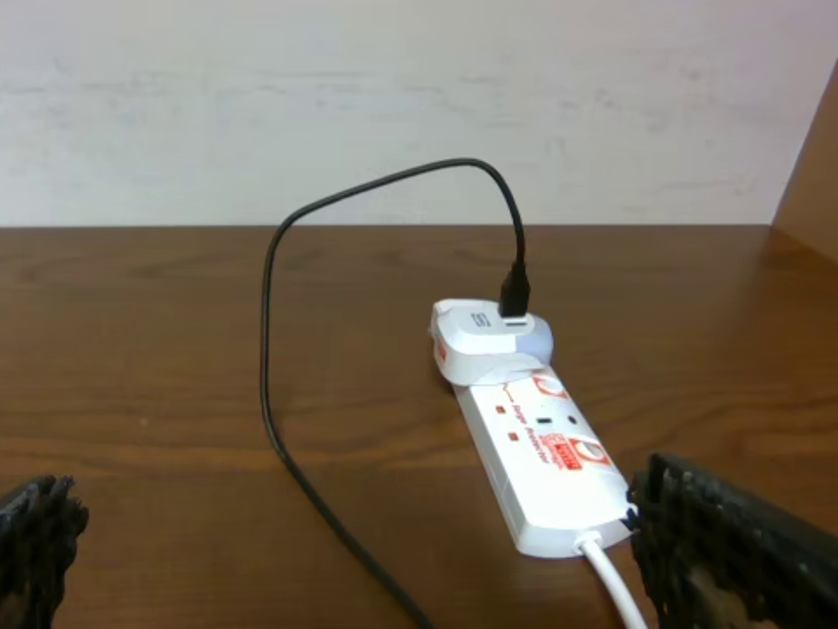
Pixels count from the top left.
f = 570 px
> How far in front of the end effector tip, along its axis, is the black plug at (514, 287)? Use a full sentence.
Depth-wise, along the approach, the black plug at (514, 287) lies in front of the fingers by 249 mm.
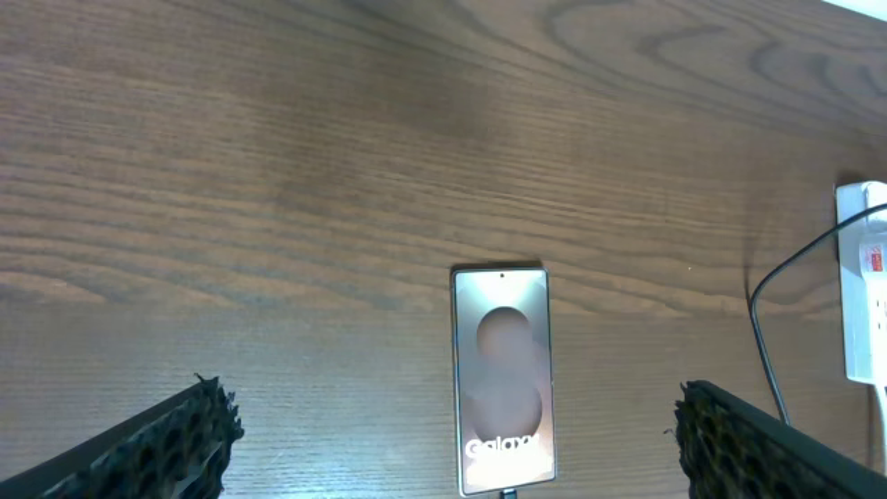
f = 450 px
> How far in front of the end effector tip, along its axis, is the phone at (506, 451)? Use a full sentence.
Depth-wise, along the approach, the phone at (506, 451) lies in front of the fingers by 160 mm.
